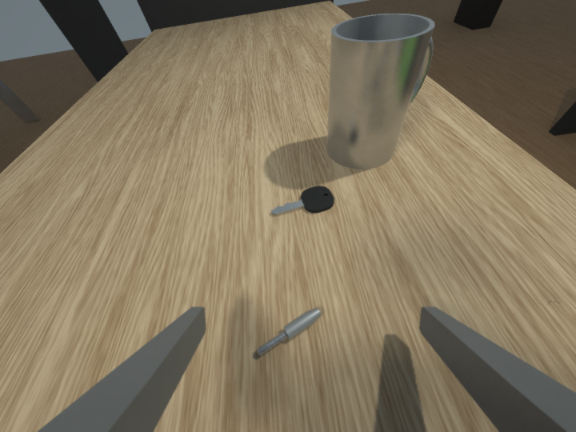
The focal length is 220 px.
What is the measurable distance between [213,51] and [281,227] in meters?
0.51

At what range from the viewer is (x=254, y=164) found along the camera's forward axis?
0.23 meters

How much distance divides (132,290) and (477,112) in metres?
1.78

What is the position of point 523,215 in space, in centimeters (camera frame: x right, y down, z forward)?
(16.8, 0.0, 15.8)

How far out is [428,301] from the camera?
0.427 feet

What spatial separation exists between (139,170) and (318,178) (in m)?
0.19

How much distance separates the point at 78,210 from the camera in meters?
0.21

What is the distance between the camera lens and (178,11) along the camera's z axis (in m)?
0.67

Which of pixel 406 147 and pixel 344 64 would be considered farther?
pixel 406 147

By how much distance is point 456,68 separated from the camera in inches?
65.56

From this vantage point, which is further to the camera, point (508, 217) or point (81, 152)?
point (81, 152)

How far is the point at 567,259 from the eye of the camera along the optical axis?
0.447ft

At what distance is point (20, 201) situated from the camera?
0.755ft

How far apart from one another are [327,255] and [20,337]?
8.13 inches

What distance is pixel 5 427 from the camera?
114 millimetres

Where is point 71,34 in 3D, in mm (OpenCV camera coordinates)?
(-1668, -1396, 1708)

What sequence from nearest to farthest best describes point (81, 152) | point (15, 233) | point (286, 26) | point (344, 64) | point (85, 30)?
point (344, 64), point (15, 233), point (81, 152), point (286, 26), point (85, 30)
